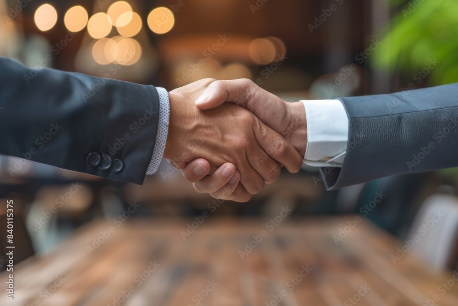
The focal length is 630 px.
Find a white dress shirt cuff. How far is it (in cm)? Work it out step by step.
Position in the image: (160, 131)
Endpoints: (152, 173), (165, 90)
Size in the image = √((165 - 152)² + (173 - 90)²) = 84 px
Physical size ≈ 9.0 cm
Distance = focal length × physical size / size in the image = 630 × 9.0 / 84 = 67.5 cm
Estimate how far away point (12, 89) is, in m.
0.59
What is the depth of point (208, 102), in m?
0.70
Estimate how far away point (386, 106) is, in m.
0.69
